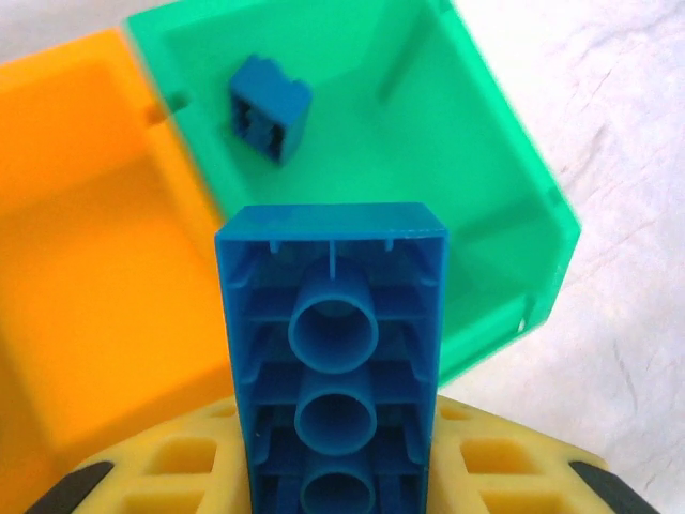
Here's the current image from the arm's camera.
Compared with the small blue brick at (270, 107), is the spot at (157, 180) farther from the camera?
Yes

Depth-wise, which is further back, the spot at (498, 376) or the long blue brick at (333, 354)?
spot at (498, 376)

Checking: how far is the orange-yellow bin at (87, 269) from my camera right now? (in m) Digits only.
0.197

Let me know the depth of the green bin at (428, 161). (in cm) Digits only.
21.7

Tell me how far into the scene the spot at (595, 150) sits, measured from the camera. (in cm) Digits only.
27.0

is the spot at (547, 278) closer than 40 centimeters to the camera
Yes

